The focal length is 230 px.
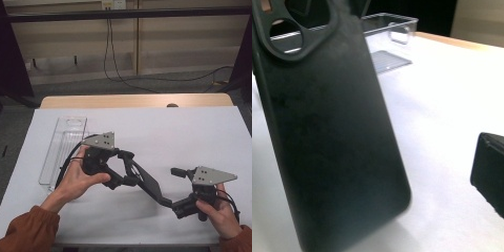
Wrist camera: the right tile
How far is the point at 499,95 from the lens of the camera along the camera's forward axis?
31.9 cm

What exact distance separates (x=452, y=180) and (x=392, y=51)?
0.810 feet

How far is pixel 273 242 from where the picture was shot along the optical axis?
154 mm

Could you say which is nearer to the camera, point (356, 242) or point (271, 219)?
point (356, 242)

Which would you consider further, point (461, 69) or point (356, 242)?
point (461, 69)

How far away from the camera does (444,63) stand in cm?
41.4

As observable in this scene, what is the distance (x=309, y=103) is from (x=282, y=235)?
0.106 metres

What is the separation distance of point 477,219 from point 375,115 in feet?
0.345

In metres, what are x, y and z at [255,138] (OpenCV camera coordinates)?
(-0.145, 0.015, 0.254)

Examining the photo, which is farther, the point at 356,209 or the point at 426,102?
the point at 426,102

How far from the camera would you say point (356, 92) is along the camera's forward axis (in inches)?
5.29

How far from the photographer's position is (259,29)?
10.4 cm

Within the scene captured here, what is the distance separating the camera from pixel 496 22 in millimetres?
1460

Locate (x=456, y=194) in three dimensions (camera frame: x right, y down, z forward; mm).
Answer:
(60, 53, 191)

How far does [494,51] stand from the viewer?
507 millimetres

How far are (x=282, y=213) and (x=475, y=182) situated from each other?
5.63 inches

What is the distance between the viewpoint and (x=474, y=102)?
1.006 ft

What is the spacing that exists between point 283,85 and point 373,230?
0.092 m

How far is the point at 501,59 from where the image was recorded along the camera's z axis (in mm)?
411

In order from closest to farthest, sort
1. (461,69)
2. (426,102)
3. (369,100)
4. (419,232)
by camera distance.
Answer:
1. (369,100)
2. (419,232)
3. (426,102)
4. (461,69)

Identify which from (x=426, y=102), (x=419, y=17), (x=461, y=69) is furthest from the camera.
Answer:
(x=419, y=17)

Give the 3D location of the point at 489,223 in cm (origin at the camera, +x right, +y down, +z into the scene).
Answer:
(7.4, 6.7, 17.1)
